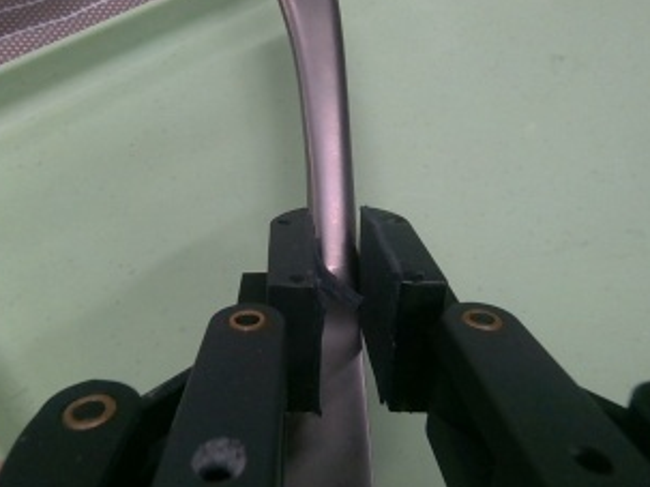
Which is the closer of the two, the spot at x=234, y=106 or the shiny metal handle at x=327, y=146? Reply in plain English. -> The shiny metal handle at x=327, y=146, by the look of it.
Identify the one closer to the camera: the spot at x=99, y=290 or the spot at x=563, y=252. Reply in plain English. -> The spot at x=99, y=290 sits closer.
In the actual world, the shiny metal handle at x=327, y=146 is how far from the spot at x=243, y=84? No need to be exact. Reply in plain English. -> About 5 cm.
What's the as-the-crow-flies distance from the spot at x=563, y=252 to the spot at x=648, y=185? No need to be exact. Reply in plain English. -> 4 cm
